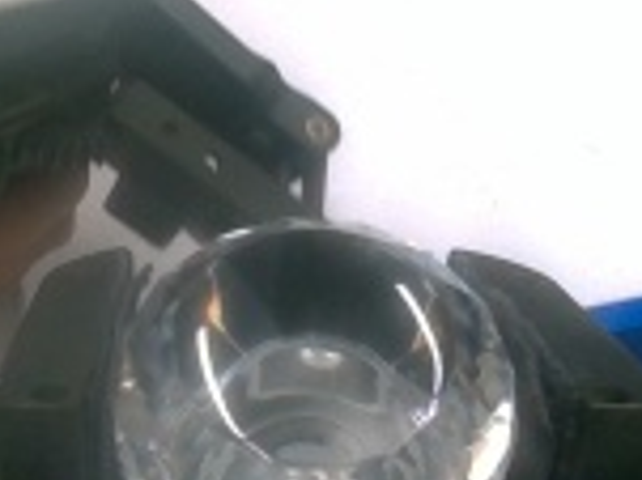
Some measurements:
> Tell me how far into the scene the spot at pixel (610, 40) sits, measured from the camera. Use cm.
About 38.8 centimeters.
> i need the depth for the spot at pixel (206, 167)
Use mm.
Depth: 173 millimeters.
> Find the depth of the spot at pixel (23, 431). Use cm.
Depth: 7.0 centimeters.
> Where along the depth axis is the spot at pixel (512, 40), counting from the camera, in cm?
Close to 38.1 centimeters.
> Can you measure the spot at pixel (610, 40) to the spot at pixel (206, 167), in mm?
I'd say 261 millimeters.
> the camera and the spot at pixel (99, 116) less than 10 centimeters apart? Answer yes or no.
No.
